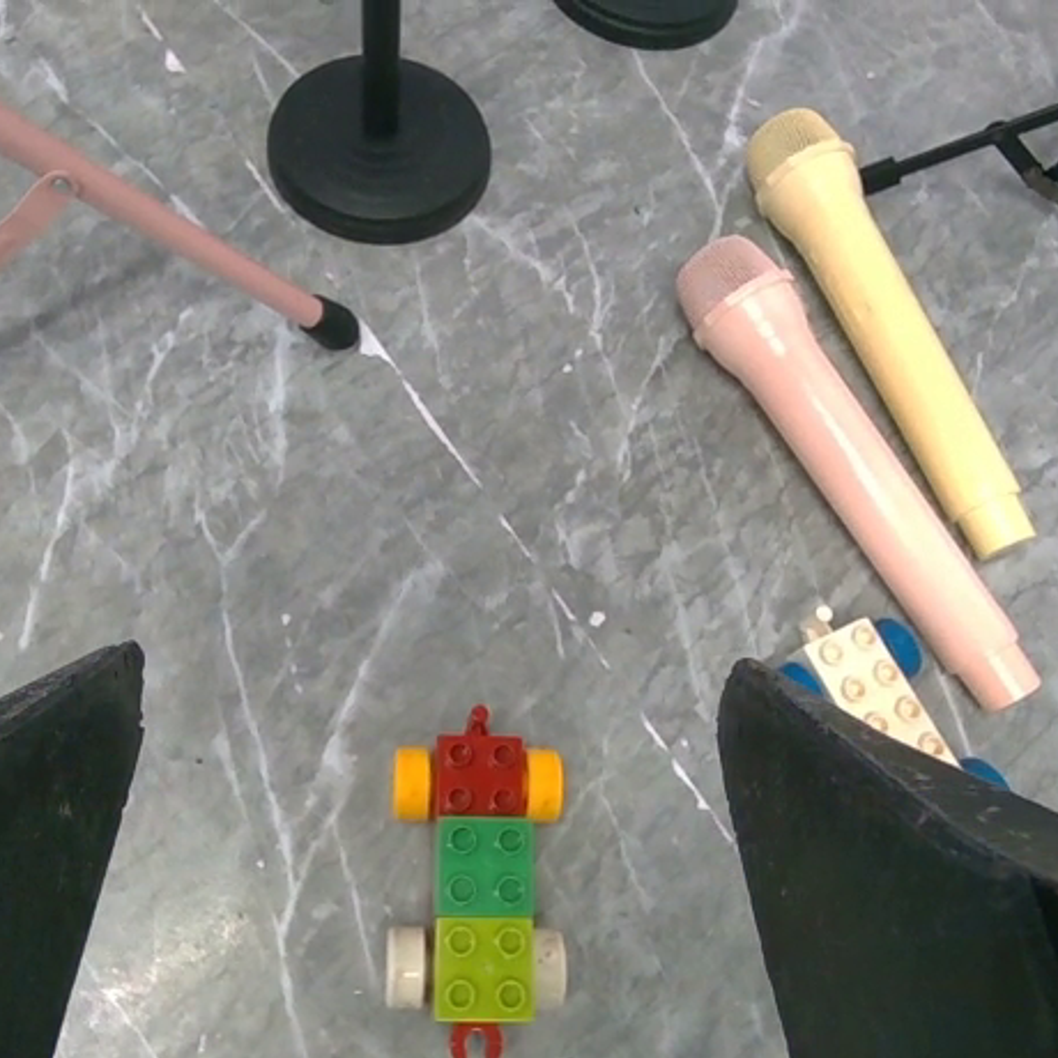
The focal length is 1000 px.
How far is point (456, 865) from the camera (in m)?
0.328
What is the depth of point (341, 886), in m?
0.367
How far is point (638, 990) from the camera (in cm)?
36.4
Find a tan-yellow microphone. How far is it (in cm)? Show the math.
Location: (806, 185)
Edges: (775, 119), (992, 555)
Span in pixels = √((992 - 775)² + (555 - 119)²) = 487 px
Physical span ≈ 23.0 cm
Distance from the camera = focal length · physical span / span in pixels = 1000 · 23.0 / 487 = 47.2 cm
